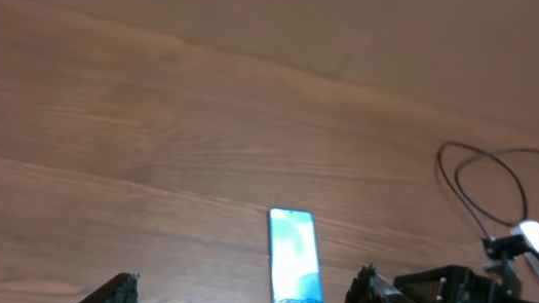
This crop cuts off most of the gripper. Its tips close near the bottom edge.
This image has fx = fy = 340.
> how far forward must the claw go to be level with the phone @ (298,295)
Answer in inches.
11.0
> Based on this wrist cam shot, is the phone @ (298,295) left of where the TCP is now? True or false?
false
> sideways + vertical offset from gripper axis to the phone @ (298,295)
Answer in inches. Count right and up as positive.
3.6, -11.6
